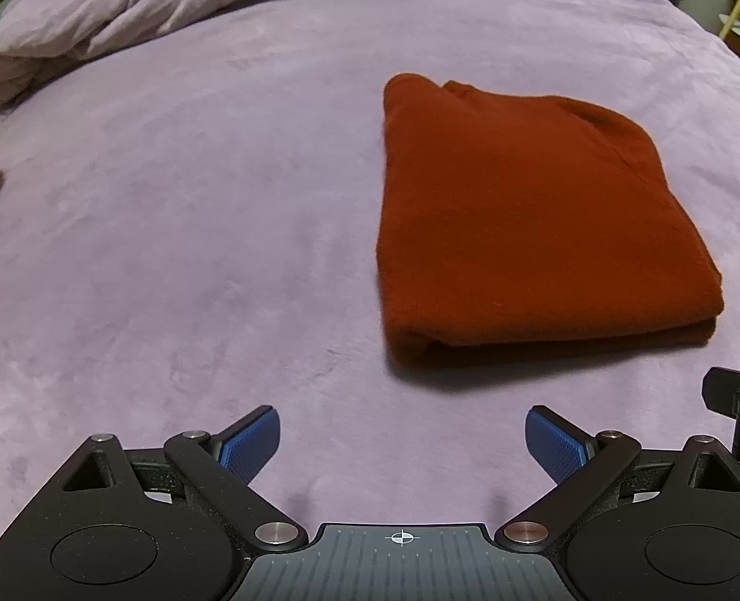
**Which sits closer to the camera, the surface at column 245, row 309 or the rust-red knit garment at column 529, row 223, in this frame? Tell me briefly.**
Going with the rust-red knit garment at column 529, row 223.

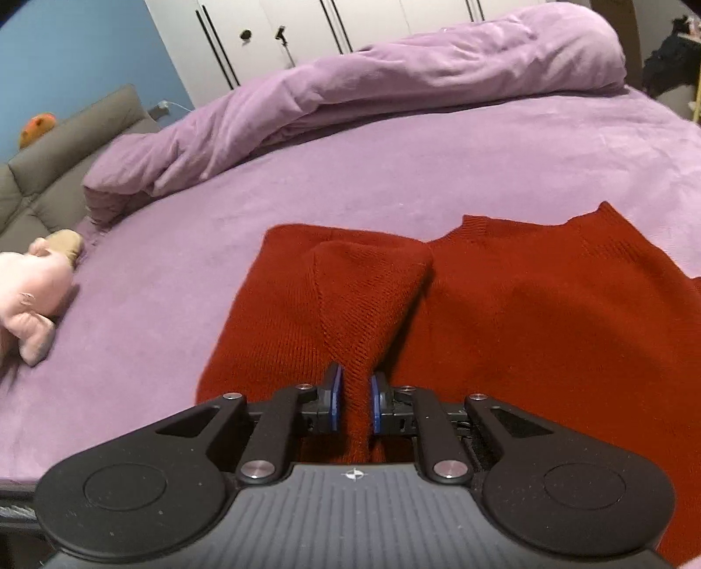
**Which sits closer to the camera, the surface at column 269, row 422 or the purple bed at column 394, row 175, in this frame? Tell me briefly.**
Going with the surface at column 269, row 422.

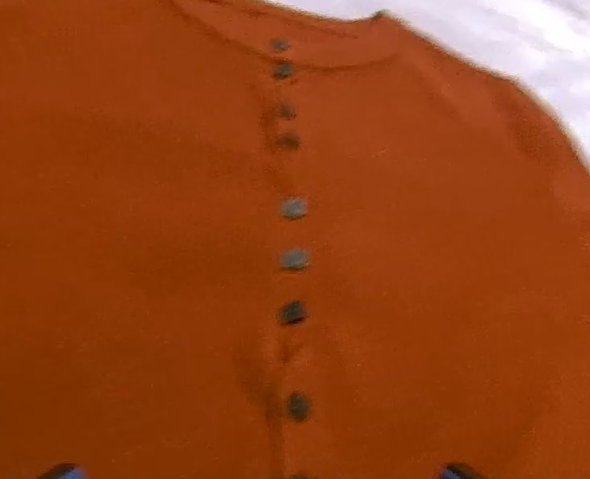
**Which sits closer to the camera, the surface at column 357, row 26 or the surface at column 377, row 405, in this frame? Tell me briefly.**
Going with the surface at column 377, row 405.

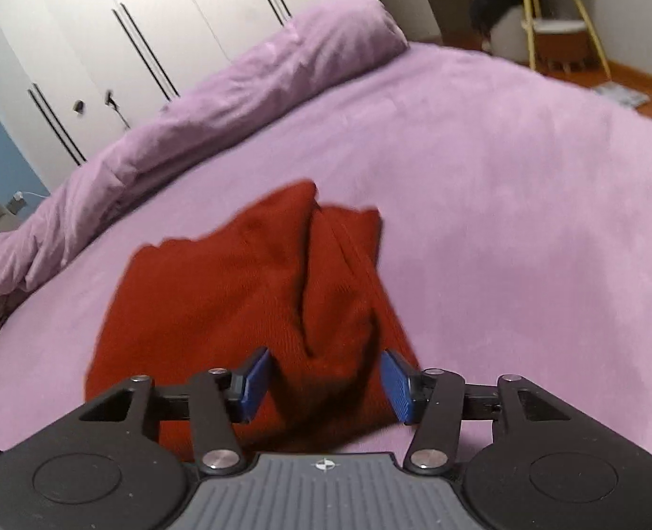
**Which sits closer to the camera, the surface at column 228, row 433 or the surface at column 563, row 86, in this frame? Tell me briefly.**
Going with the surface at column 228, row 433.

